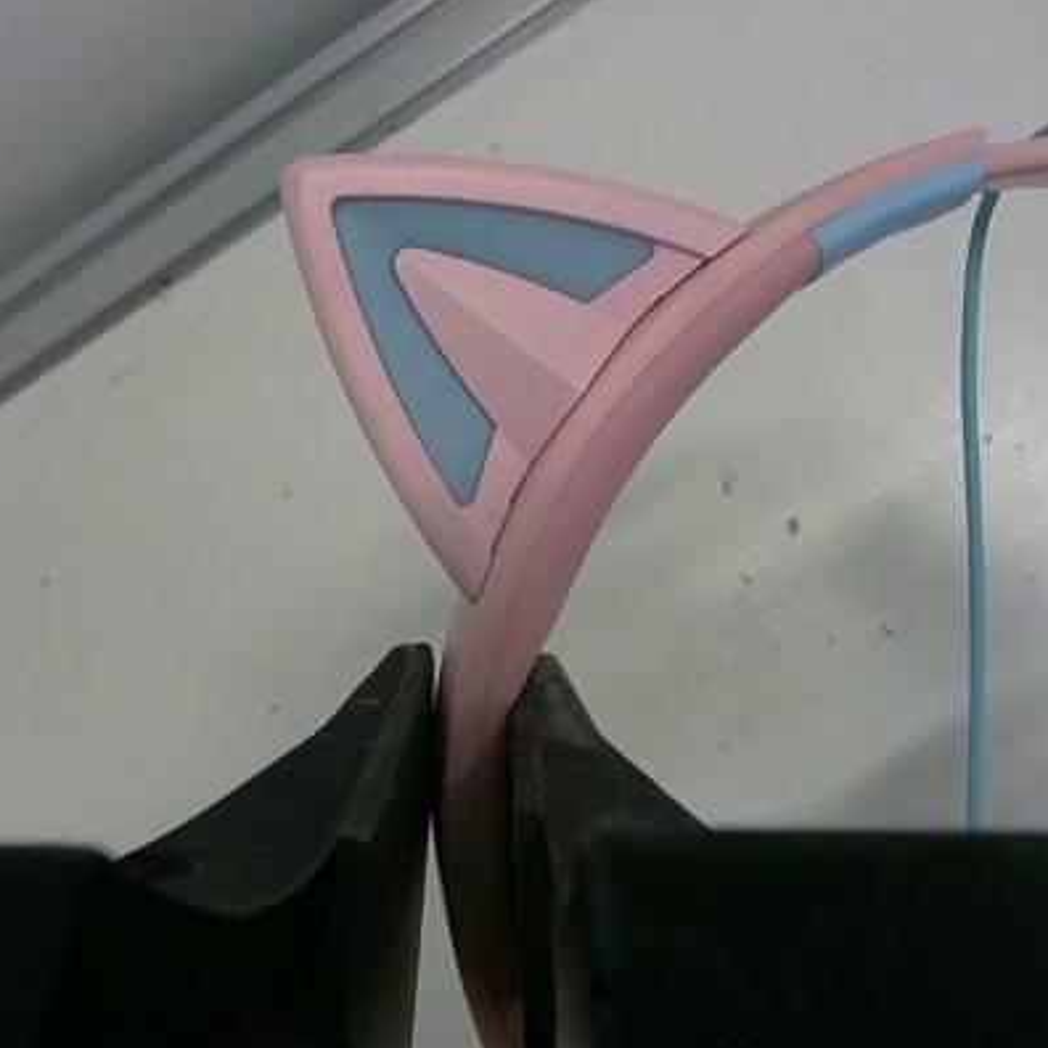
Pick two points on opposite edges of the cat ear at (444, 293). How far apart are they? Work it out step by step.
Actual size ≈ 4.0 cm
Opposite edges: (287, 178), (581, 394)
Apparent size = sqrt((581 - 287)^2 + (394 - 178)^2) = 365 px
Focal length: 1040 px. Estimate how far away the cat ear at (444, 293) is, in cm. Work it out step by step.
Distance = focal length * actual size / apparent size = 1040 * 4.0 / 365 = 11.4 cm
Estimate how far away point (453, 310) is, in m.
0.115
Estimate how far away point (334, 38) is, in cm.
43.5
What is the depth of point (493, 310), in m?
0.115
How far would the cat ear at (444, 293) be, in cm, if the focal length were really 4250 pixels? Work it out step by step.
Distance = focal length * actual size / apparent size = 4250 * 4.0 / 365 = 46.6 cm
